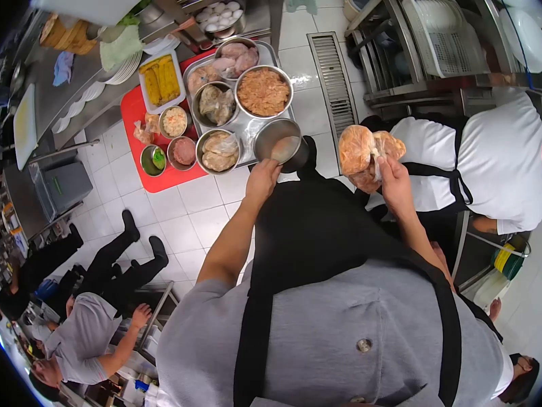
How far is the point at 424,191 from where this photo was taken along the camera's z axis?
0.47 meters

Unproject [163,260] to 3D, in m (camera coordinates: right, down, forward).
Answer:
(-0.910, 0.484, 1.553)

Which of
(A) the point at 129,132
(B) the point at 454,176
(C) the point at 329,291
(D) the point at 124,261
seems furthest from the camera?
(D) the point at 124,261

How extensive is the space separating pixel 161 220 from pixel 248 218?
1.28 metres

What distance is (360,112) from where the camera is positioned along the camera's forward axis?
3.900ft

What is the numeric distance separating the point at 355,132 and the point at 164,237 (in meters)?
1.62

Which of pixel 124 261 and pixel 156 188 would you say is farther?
pixel 124 261

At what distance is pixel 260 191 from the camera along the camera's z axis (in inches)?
21.90

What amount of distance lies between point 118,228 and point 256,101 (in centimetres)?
164.2

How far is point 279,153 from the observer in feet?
2.35

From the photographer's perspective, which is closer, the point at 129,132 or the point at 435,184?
the point at 435,184

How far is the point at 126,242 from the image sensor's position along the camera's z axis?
59.72 inches

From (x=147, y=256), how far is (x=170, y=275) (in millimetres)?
268

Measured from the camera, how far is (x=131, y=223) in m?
1.48

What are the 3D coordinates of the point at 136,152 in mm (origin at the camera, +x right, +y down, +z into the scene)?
(-600, -214, 765)

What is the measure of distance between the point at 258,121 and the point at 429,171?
59.5 centimetres

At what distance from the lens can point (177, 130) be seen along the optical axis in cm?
67.1

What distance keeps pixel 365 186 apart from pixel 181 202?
1333 mm

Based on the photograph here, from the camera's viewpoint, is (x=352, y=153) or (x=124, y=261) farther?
(x=124, y=261)

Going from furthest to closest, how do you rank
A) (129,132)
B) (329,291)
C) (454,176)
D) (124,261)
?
1. (124,261)
2. (129,132)
3. (454,176)
4. (329,291)

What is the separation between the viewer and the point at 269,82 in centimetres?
54.6

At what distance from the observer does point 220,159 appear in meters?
0.68

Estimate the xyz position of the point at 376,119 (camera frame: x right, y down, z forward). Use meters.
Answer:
(0.651, -0.520, 1.103)
